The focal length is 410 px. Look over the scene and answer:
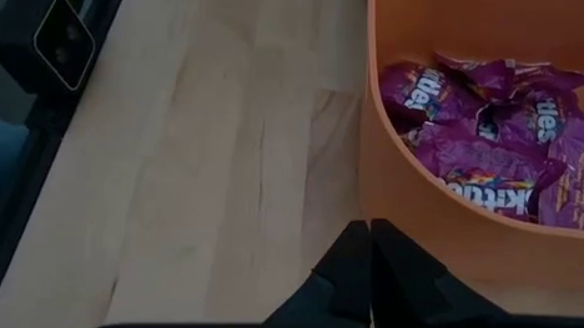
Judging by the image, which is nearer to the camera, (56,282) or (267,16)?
(56,282)

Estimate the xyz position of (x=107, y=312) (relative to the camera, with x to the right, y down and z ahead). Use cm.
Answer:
(-9.1, 7.4, 20.7)

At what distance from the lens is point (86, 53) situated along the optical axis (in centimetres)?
26.6

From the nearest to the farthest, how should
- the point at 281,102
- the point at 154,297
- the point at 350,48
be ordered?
1. the point at 154,297
2. the point at 281,102
3. the point at 350,48

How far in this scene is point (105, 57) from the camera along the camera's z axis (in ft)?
0.934

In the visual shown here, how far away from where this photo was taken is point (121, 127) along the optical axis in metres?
0.259

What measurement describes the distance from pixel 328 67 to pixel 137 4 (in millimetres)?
152

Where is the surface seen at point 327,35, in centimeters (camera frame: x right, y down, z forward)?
(2.7, -9.6, 30.1)

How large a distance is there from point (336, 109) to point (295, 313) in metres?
0.220

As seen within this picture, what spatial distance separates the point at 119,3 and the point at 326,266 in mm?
304

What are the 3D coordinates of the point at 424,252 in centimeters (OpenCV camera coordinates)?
(2.7, 1.8, 8.1)

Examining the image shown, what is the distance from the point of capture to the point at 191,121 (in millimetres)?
262

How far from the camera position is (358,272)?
73 mm

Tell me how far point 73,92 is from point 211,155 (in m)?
0.093

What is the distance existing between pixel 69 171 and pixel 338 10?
0.719 feet

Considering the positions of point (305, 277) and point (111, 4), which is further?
point (111, 4)

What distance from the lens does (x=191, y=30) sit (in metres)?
0.299

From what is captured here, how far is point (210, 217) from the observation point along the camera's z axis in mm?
232

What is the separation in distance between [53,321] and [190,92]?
150mm

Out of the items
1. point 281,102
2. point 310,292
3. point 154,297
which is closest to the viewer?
point 310,292

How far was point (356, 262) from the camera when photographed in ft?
0.253

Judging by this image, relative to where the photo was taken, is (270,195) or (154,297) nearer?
(154,297)

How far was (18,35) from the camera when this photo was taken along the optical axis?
0.728 ft
